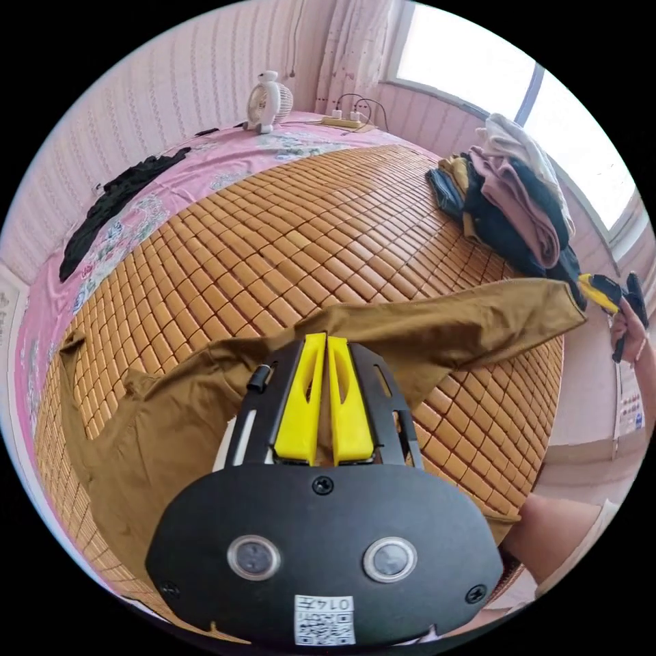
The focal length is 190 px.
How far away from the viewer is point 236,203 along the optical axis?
0.324 meters

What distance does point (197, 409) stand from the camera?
0.609 ft

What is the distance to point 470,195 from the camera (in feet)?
0.964

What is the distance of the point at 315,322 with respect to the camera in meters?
0.247

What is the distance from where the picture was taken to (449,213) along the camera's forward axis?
1.228ft

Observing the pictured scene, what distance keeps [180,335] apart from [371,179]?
0.558m

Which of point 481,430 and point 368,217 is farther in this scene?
point 368,217

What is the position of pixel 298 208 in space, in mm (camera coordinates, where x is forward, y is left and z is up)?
(327, 62, 248)

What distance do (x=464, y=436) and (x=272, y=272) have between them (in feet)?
1.194

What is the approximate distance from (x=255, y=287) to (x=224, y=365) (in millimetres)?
116

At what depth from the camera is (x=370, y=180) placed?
15.95 inches

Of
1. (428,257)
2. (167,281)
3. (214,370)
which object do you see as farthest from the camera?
(428,257)

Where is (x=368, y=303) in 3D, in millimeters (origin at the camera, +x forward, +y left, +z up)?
(267, -55, 46)

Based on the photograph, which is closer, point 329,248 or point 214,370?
point 214,370

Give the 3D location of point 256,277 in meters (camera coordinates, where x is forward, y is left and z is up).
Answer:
(0.261, 0.106, 0.084)

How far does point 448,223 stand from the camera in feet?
1.226

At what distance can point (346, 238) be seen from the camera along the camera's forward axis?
0.307m

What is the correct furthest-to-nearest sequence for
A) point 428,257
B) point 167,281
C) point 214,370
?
point 428,257, point 167,281, point 214,370

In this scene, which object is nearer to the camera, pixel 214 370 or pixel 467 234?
pixel 214 370

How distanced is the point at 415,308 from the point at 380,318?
0.062 metres

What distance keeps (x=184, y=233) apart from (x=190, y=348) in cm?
25.2

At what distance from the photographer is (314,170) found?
0.404m

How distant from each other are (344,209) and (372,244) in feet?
0.363
